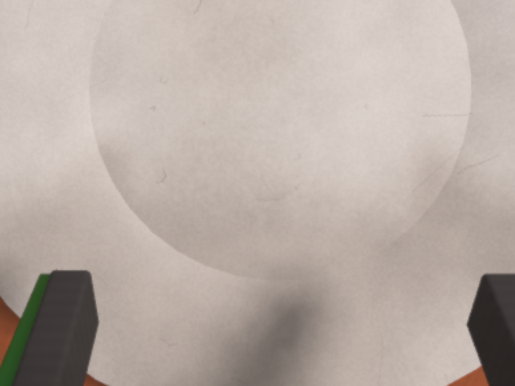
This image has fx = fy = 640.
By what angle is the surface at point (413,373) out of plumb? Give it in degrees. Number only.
77
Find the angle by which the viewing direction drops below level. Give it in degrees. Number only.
77
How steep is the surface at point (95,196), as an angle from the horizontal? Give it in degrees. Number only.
23
